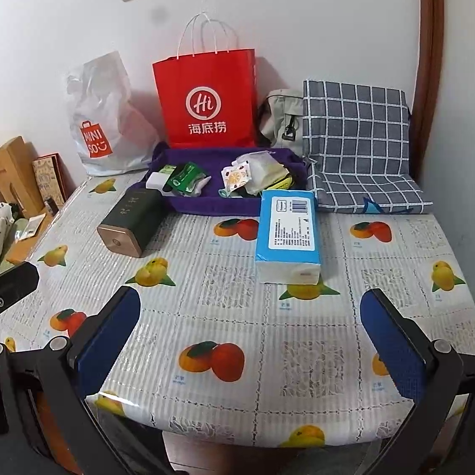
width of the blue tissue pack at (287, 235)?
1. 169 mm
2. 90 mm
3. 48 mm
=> 2
